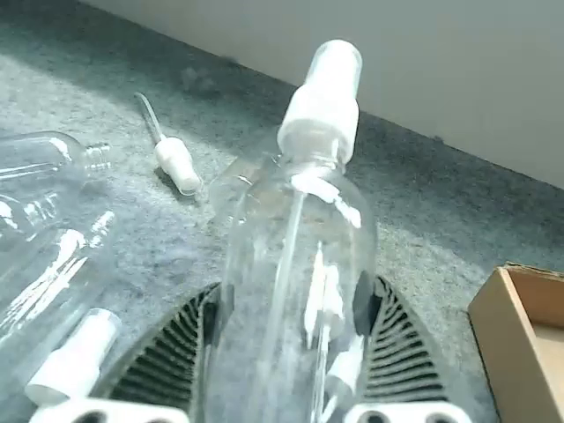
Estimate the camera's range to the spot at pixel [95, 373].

17.3 centimetres

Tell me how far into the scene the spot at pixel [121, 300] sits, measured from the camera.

21.1 centimetres

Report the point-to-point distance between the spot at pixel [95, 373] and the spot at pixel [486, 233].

28.9 centimetres

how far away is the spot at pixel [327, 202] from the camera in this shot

10.9 centimetres

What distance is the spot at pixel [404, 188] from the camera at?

34.8 centimetres

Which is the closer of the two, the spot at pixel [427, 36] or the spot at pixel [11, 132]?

The spot at pixel [11, 132]

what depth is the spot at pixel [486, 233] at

32.3 centimetres

